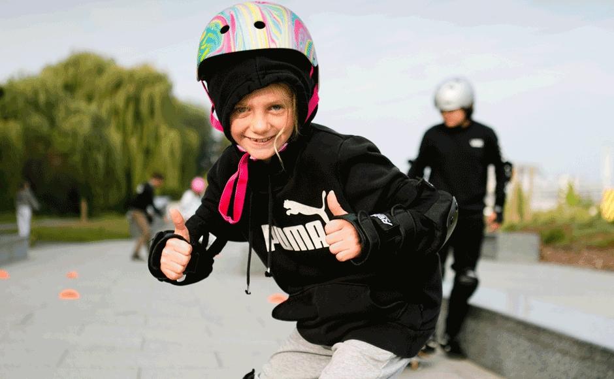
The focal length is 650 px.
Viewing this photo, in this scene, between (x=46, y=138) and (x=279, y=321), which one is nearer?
(x=279, y=321)

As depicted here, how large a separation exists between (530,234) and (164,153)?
18.0m

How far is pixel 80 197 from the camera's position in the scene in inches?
902

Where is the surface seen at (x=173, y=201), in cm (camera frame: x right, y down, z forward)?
(-796, 72, 3878)

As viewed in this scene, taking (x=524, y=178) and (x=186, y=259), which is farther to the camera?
(x=524, y=178)

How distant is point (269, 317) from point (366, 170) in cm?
443

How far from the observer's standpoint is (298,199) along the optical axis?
6.95ft

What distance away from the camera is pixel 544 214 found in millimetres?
17078

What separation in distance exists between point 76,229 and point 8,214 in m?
2.31

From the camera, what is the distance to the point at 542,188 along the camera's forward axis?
89.0ft

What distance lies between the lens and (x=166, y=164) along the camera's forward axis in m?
27.4

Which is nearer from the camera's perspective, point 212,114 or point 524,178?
point 212,114

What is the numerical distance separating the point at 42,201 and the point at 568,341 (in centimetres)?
2620

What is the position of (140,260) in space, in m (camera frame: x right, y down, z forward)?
(-3.24, 1.38, 12.63)

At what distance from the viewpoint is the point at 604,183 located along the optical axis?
22.6m

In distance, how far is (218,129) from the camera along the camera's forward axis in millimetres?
2225

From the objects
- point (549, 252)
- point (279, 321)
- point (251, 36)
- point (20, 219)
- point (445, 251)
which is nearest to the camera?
point (251, 36)

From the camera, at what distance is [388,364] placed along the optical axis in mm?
2021

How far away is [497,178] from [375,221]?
9.93ft

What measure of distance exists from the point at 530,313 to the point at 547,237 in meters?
10.1

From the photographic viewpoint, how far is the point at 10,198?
53.0ft

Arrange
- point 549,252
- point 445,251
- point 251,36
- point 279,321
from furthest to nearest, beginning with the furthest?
point 549,252
point 279,321
point 445,251
point 251,36

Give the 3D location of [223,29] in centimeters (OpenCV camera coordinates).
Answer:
(-27, -51, 206)
